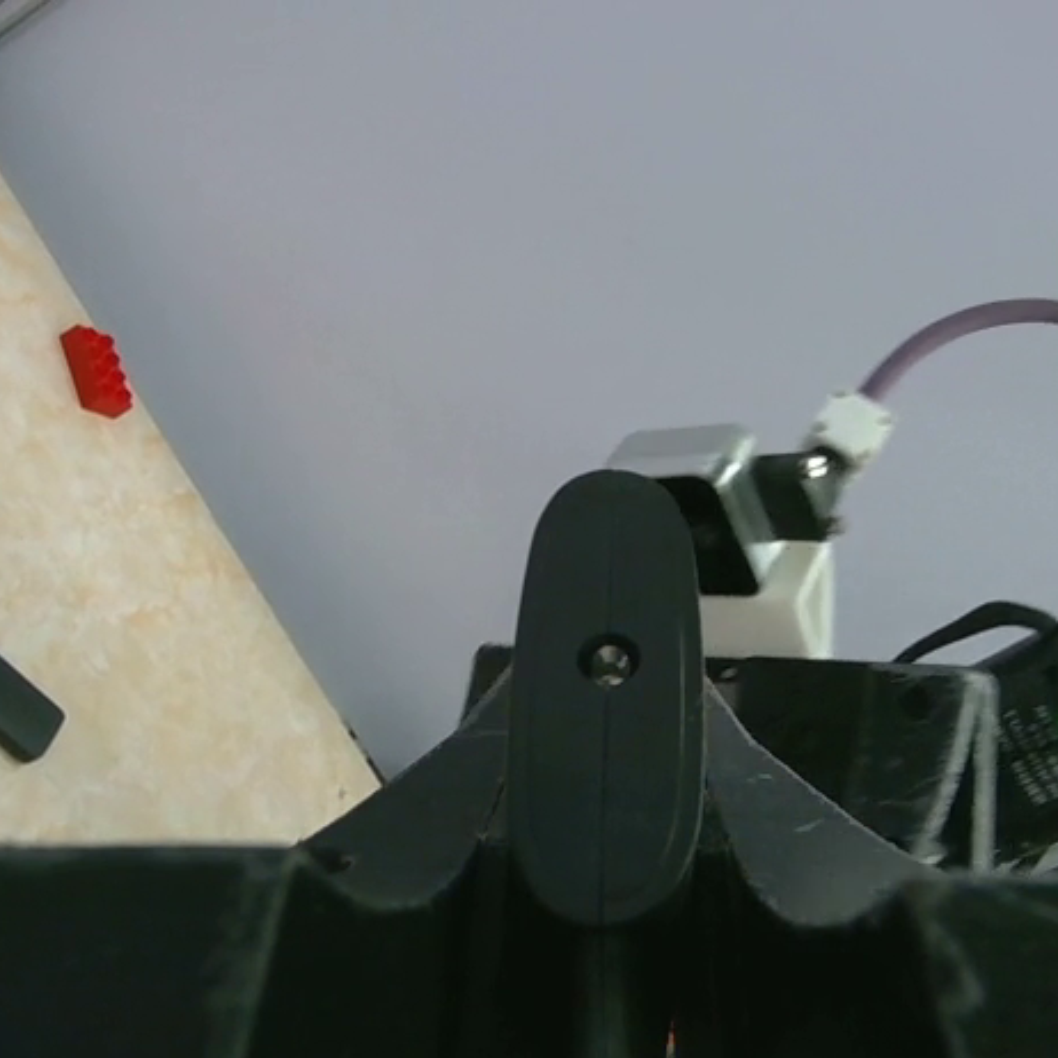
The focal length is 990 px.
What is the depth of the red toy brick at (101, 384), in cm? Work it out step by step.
Real size ≈ 7.1 cm
Edge pixels: (82, 326), (112, 417)
Size in the image = sqrt((112 - 82)^2 + (417 - 326)^2) = 96 px
Distance from the camera = focal length * real size / size in the image = 990 * 7.1 / 96 = 73.2 cm
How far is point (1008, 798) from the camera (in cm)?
27.6
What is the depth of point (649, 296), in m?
0.791
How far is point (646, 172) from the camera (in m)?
0.769
